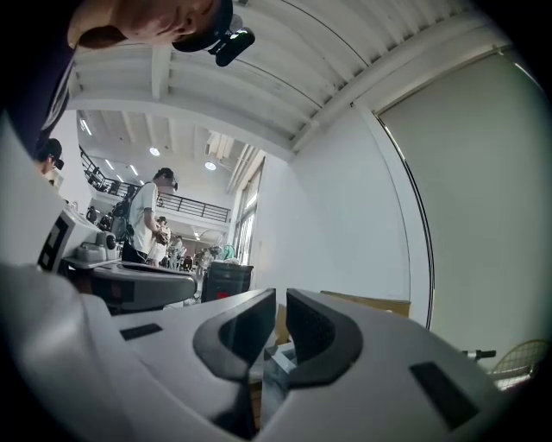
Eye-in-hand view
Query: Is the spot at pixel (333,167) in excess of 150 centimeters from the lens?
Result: No.
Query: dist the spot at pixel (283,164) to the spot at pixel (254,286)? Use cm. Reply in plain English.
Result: The spot at pixel (254,286) lies at a distance from the spot at pixel (283,164) of about 212.4 centimeters.
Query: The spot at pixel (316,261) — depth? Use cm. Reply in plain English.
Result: The spot at pixel (316,261) lies at roughly 105.5 centimeters from the camera.
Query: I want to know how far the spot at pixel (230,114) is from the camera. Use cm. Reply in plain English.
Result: The spot at pixel (230,114) lies at roughly 135.8 centimeters from the camera.
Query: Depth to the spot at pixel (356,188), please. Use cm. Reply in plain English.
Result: From the viewpoint of this photo, the spot at pixel (356,188) is 87.6 centimeters away.
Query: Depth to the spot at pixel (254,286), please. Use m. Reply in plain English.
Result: Relative to the camera, the spot at pixel (254,286) sits at a depth of 1.975 meters.
